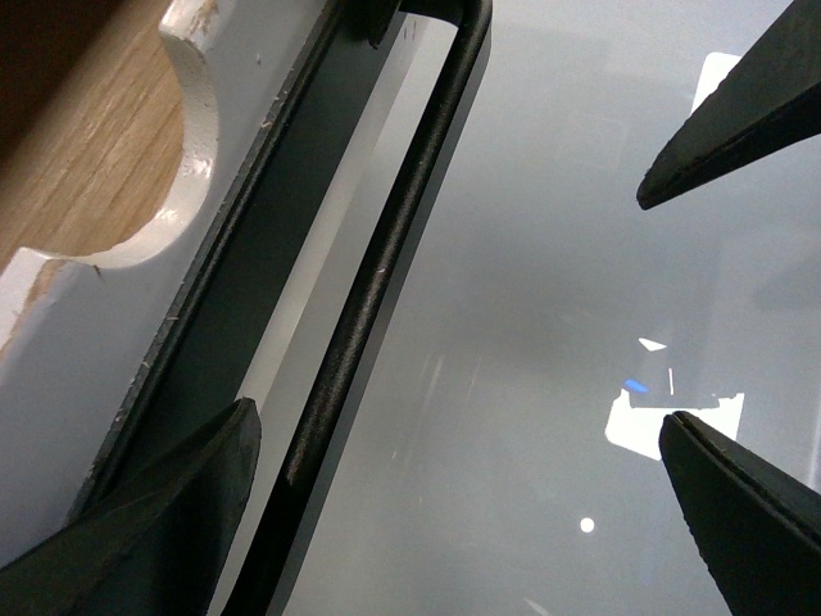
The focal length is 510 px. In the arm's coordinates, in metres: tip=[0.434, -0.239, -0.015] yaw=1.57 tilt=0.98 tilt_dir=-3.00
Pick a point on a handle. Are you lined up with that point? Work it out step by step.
Handle: at (372, 295)
Spot straight below the gripper: (485, 501)
Offset right in the image: about -0.013 m
Offset up in the image: about 0.019 m
Image right, in the arm's axes = (cos(yaw), sin(yaw)) = (cos(1.57), sin(1.57)) = (0.001, 1.000)
Image up, in the arm's axes = (-sin(yaw), cos(yaw)) = (-1.000, 0.001)
Move = offset right * image right + offset up * image up = -0.013 * (0.001, 1.000) + 0.019 * (-1.000, 0.001) = (-0.019, -0.013) m
Goal = tip + move = (0.434, -0.239) + (-0.019, -0.013) = (0.415, -0.252) m
Length of the move = sqrt((-0.019)^2 + (-0.013)^2) = 0.023 m
Lined up (within 0.02 m)? 0.023 >= 0.02, so no
